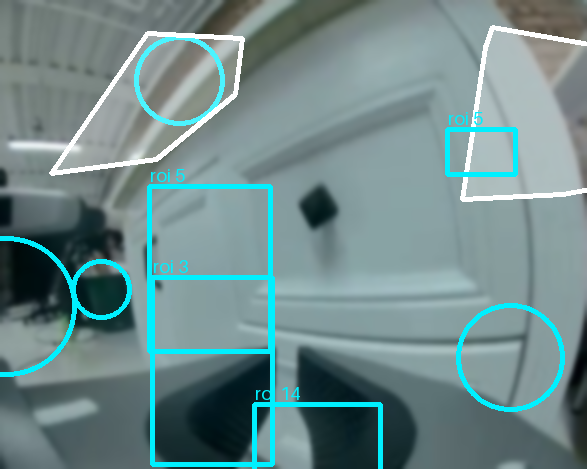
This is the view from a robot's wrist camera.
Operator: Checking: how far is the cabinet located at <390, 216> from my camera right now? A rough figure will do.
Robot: roughly 6 inches
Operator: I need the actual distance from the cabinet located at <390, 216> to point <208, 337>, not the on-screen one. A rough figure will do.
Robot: roughly 13 inches
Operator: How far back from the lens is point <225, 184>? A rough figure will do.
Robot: roughly 10 inches
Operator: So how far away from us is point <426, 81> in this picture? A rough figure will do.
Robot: roughly 5 inches
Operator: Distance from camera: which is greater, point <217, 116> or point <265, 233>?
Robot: point <217, 116>
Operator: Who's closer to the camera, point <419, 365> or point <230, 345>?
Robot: point <419, 365>
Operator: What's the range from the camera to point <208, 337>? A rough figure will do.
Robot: roughly 12 inches
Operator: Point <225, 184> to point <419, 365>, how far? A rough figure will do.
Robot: roughly 12 inches
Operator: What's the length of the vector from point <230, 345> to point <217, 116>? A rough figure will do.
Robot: roughly 13 inches
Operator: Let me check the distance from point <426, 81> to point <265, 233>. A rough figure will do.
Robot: roughly 8 inches
